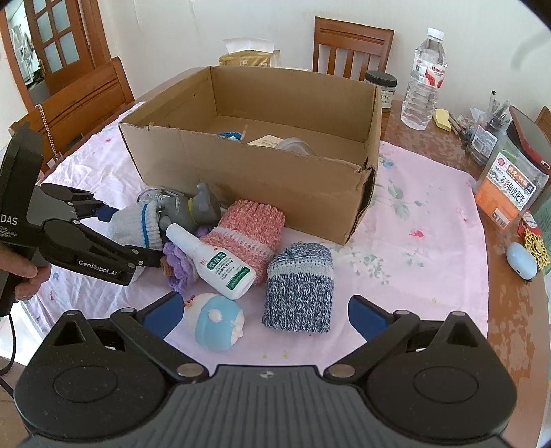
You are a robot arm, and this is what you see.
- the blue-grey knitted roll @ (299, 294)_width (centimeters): 5.5
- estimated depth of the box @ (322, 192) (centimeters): 21.4
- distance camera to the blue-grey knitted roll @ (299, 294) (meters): 0.198
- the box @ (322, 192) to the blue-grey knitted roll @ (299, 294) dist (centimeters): 8.8
